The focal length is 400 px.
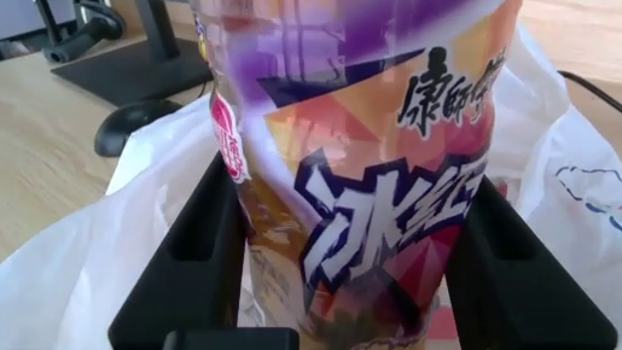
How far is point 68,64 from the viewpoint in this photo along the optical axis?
539mm

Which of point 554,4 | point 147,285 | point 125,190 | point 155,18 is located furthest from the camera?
point 155,18

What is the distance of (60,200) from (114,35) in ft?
1.489

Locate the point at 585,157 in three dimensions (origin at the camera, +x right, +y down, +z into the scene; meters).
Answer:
(0.135, -0.009, 0.193)

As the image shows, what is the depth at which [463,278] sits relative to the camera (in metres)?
0.092

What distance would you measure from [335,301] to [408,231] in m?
0.024

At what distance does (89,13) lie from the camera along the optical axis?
64.3 centimetres

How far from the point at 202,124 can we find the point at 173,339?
5.62 inches

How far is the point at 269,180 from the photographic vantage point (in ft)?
0.250

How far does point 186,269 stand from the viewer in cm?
7.9

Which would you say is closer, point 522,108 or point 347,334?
point 347,334

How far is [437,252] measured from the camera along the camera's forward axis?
0.090 metres

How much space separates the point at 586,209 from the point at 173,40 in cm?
48.4

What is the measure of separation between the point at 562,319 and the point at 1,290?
0.151 m

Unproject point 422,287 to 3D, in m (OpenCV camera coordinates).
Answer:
(0.026, 0.027, 0.094)

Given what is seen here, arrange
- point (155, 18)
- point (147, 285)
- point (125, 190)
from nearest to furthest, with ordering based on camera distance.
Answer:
point (147, 285) → point (125, 190) → point (155, 18)

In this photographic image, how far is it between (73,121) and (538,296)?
445 millimetres

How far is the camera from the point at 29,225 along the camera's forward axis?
0.882 ft

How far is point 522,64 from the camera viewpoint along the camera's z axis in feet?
0.796

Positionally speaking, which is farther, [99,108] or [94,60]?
[94,60]

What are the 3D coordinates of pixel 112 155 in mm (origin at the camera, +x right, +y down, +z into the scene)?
(-166, -17, 328)

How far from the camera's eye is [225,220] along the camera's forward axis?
90mm

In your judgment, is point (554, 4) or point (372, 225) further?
point (554, 4)
